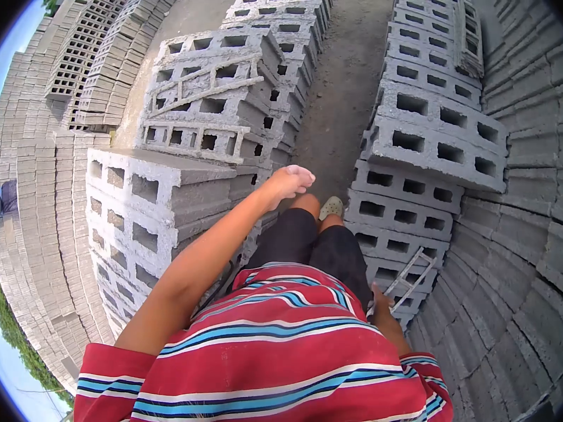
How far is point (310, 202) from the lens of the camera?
25.17 inches

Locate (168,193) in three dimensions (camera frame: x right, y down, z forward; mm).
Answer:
(-180, -28, 310)

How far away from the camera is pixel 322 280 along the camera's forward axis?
363 millimetres

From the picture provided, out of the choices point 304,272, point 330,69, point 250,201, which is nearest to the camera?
point 250,201

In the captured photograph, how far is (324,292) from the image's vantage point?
0.266 meters

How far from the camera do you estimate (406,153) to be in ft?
1.359

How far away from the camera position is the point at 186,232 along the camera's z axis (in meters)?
0.346

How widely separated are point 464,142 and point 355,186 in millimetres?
368

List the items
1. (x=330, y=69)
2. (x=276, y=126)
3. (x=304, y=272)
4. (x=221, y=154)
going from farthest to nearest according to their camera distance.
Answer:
1. (x=330, y=69)
2. (x=276, y=126)
3. (x=221, y=154)
4. (x=304, y=272)

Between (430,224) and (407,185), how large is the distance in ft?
0.521

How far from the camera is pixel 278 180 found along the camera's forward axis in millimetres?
354

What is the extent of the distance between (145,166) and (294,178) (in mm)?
267

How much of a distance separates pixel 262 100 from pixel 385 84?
337 millimetres

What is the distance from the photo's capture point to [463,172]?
1.222ft

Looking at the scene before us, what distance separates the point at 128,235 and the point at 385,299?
2.370 feet

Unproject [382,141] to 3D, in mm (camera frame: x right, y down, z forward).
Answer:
(225, -158, 429)

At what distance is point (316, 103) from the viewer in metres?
1.043

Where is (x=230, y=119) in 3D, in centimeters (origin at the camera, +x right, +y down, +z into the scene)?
(-12.3, -22.0, 47.9)

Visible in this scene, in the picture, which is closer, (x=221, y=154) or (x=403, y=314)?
(x=221, y=154)

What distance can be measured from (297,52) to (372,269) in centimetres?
79.2

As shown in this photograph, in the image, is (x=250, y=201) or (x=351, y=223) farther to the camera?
(x=351, y=223)

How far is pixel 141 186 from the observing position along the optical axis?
1.208 feet
